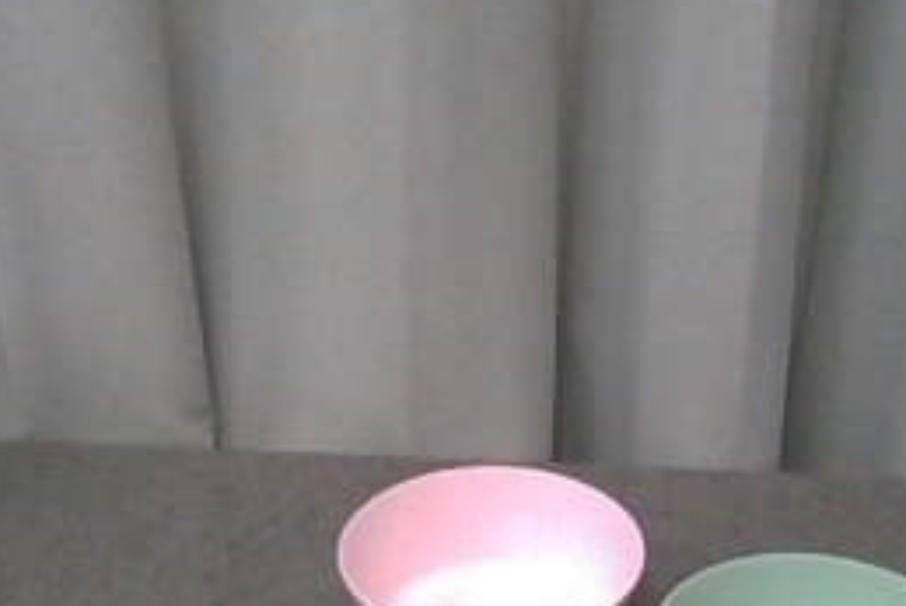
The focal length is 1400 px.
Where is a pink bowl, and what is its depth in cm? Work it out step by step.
Position in the image: (487, 576)
Edges: (351, 590), (631, 590)
Span in pixels = 631 - 351 = 280 px
Physical span ≈ 11.3 cm
Depth = focal length × physical span / span in pixels = 1400 × 11.3 / 280 = 56.5 cm
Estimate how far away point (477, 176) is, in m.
0.624
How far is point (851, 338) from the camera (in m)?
0.695
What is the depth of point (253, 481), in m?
0.684
